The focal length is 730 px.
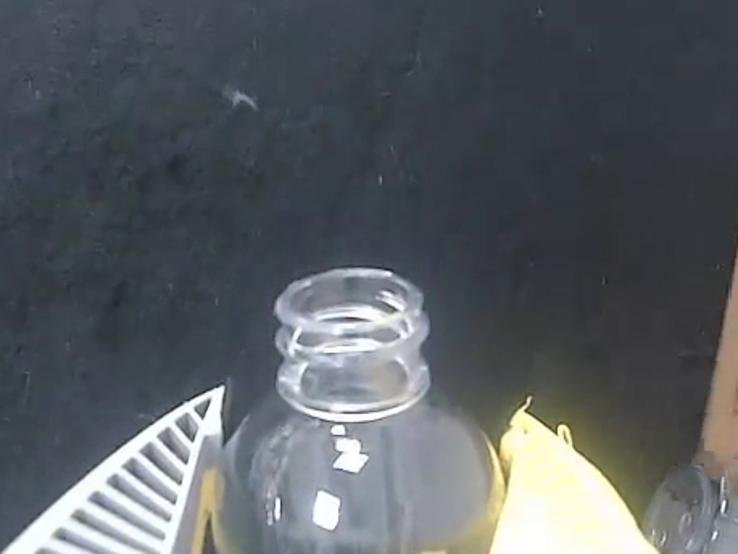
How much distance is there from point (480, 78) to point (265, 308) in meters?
0.14

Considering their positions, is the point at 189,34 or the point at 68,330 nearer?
the point at 68,330

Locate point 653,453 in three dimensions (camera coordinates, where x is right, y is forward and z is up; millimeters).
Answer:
(86, 228, -54)

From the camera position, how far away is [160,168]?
0.26 metres

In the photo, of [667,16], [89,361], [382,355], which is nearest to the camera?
[382,355]

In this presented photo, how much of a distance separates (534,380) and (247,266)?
0.10 meters

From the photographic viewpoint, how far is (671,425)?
0.766 feet

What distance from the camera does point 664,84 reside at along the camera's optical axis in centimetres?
31.4

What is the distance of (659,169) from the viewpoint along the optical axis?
0.29 meters

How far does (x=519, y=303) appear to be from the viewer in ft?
0.82

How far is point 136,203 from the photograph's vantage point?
0.25 m

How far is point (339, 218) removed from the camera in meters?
0.26

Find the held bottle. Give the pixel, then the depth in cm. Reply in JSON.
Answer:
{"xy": [352, 479], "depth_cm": 10.8}

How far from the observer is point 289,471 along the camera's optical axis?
11.0 centimetres

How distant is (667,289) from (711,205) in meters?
0.04

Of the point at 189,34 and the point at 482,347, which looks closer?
the point at 482,347

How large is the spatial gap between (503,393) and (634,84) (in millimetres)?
155

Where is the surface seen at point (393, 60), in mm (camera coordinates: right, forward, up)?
(10, 302, 88)
